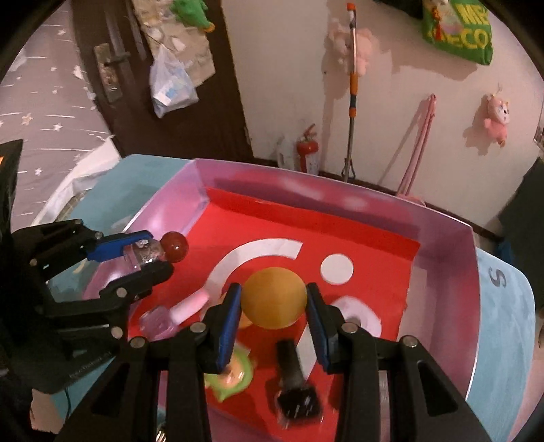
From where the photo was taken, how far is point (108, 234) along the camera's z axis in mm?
277

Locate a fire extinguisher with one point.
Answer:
(308, 150)

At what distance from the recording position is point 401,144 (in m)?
0.865

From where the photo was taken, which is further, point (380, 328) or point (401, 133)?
point (401, 133)

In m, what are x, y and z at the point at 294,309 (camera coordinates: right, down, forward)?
(0.012, 0.040, 0.106)

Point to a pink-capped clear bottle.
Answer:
(173, 315)

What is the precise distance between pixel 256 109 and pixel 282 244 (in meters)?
1.209

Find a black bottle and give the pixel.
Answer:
[294, 377]

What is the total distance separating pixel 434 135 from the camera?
71.2 cm

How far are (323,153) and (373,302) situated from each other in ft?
3.849

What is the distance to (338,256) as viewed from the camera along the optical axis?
0.200 meters

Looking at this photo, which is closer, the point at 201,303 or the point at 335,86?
the point at 201,303

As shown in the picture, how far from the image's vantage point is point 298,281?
0.114m

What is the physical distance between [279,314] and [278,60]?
118.1 cm

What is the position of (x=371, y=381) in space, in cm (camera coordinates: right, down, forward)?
(3.1, 4.5, 4.7)

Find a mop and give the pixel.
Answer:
(352, 102)

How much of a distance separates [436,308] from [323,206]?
159mm

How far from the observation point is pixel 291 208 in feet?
0.694

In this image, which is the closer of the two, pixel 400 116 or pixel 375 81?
pixel 375 81

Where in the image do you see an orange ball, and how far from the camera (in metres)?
[274,298], 0.107 metres

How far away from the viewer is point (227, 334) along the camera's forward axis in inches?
3.08

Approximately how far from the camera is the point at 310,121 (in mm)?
1039

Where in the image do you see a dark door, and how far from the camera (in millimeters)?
[170,119], 737 millimeters
